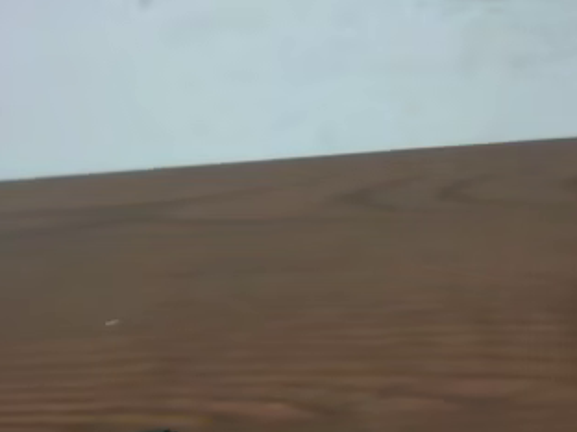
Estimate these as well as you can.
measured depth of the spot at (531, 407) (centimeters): 29.5
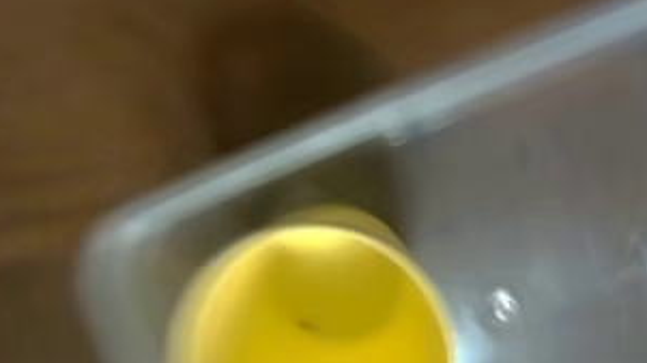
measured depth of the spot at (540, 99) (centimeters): 27.1
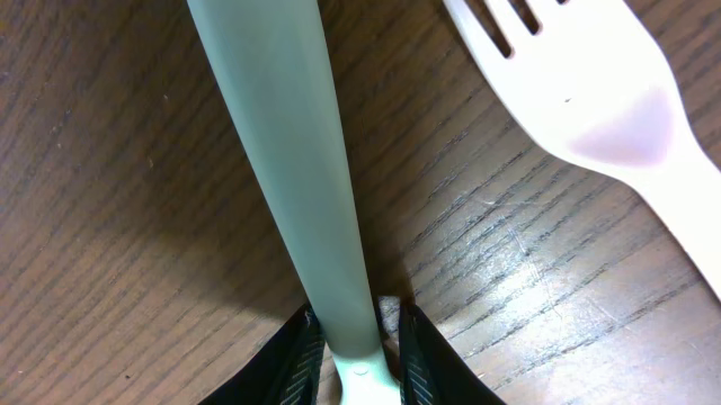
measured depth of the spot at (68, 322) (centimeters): 10.2
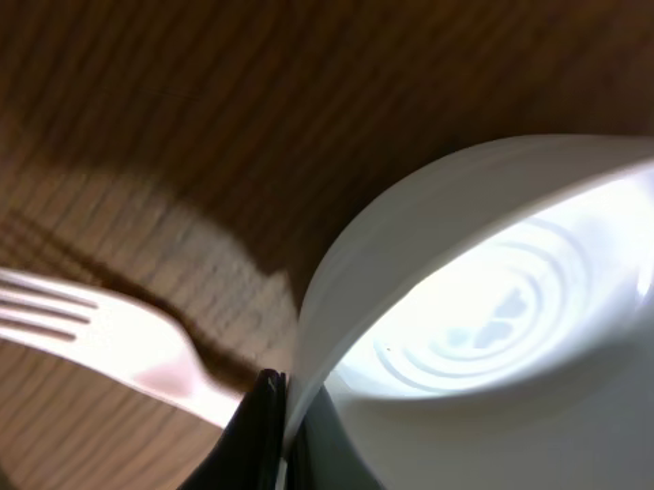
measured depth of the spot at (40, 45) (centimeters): 7.9
